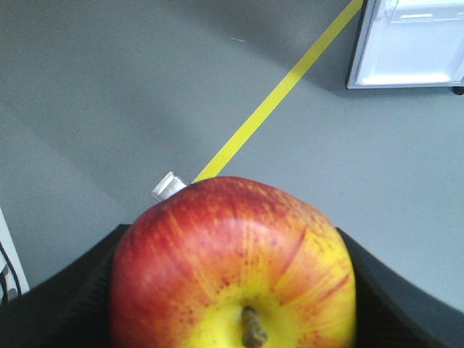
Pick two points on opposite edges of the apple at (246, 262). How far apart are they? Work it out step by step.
Actual span ~ 6.2 cm
Edge pixels: (113, 262), (350, 262)
Apparent span = 350 - 113 = 237 px
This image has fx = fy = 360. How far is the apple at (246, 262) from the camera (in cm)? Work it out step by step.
Distance from the camera = focal length * actual span / apparent span = 360 * 6.2 / 237 = 9.4 cm
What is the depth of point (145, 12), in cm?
171.0
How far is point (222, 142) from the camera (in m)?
1.317
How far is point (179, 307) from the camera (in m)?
0.085
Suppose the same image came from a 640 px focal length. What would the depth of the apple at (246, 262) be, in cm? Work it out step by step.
Distance from the camera = focal length * actual span / apparent span = 640 * 6.2 / 237 = 16.7 cm
